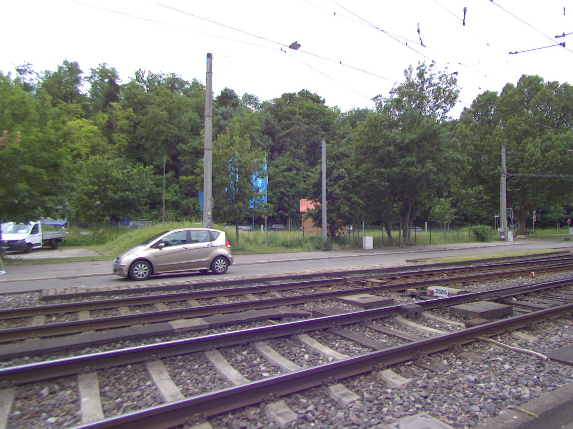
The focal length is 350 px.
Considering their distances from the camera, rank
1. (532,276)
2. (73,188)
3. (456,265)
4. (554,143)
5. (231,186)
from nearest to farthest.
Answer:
1. (532,276)
2. (456,265)
3. (73,188)
4. (231,186)
5. (554,143)

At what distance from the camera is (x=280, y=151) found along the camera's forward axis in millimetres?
69363

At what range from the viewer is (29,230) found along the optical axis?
1017 inches

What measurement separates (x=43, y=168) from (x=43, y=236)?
15.4 meters

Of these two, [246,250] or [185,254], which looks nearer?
[185,254]

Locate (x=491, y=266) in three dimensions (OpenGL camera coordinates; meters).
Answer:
(7.54, -1.85, -13.04)

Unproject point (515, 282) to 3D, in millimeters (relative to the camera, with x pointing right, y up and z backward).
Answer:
(5397, -1531, -8311)

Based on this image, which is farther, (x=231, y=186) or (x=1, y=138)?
(x=231, y=186)

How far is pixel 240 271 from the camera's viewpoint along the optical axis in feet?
36.9

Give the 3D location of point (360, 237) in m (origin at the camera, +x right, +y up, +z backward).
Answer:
(5.66, -1.67, -26.91)

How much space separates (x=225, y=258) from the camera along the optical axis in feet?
39.8

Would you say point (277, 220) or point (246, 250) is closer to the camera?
point (246, 250)

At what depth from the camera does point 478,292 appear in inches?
284

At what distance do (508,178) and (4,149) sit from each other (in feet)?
179

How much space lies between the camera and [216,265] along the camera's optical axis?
39.8ft

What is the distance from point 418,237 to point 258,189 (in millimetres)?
16812

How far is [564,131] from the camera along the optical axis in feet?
141

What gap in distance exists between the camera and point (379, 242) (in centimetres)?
2826

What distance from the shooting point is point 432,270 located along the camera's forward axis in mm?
11530

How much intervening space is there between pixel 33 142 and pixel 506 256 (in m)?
22.0

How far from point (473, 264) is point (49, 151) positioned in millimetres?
18172

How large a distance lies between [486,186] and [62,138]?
5386 cm

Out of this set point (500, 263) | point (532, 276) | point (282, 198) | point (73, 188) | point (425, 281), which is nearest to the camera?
point (425, 281)
